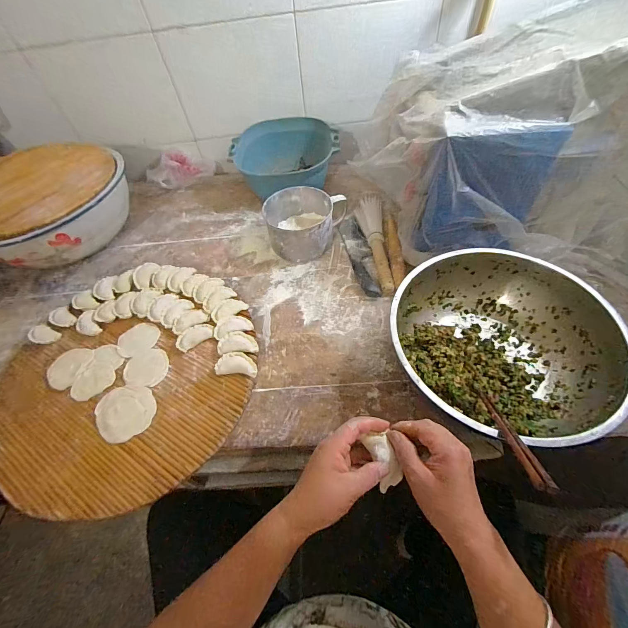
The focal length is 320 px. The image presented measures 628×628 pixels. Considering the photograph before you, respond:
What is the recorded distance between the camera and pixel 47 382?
0.540 metres

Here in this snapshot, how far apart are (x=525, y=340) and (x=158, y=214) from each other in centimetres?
86.5

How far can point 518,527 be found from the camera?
2.116 feet

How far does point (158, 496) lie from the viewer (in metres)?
0.434

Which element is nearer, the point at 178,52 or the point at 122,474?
the point at 122,474

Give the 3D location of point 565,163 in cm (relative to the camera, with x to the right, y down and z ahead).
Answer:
(39.6, -23.7, 50.4)

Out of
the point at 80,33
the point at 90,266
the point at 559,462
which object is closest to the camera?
the point at 559,462

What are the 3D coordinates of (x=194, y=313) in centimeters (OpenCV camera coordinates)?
(-22.2, 0.0, 59.7)

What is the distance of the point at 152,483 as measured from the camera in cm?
44.5

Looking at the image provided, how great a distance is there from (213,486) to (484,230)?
71.9cm

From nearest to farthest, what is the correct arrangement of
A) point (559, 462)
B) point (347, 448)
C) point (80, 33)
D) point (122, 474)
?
point (347, 448)
point (122, 474)
point (559, 462)
point (80, 33)

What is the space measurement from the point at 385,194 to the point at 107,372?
703 millimetres

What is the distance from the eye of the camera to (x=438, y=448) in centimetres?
32.5

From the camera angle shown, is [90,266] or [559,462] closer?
[559,462]

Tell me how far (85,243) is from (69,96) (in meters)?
0.470

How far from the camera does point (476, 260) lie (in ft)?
1.786

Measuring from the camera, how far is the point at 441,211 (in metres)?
0.541

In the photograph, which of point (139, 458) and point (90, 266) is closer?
point (139, 458)

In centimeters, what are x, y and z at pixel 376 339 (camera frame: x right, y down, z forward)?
(11.1, 4.5, 57.0)

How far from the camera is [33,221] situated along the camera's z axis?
24.97 inches

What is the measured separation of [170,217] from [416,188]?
0.600 m

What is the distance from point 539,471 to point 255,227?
678mm

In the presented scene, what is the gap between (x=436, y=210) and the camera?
0.545 metres
